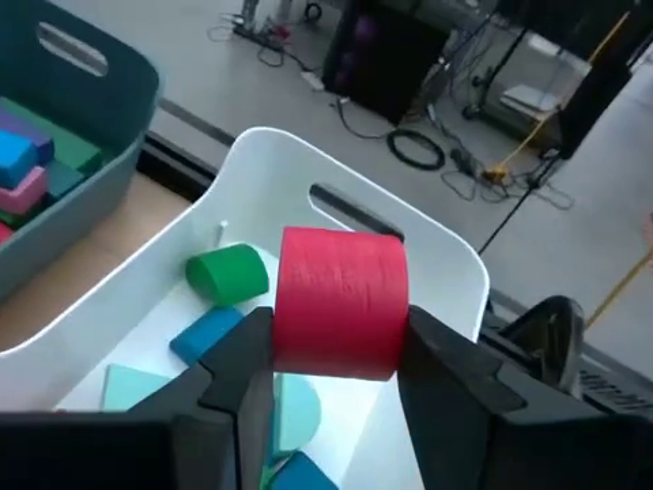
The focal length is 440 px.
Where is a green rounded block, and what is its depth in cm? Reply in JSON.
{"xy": [227, 276], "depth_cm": 21.6}
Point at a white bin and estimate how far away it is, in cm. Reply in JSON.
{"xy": [119, 325], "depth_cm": 19.8}
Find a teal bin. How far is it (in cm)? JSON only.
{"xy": [89, 83], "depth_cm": 25.5}
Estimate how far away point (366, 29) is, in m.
2.02
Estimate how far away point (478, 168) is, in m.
2.20
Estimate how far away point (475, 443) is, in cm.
6.4
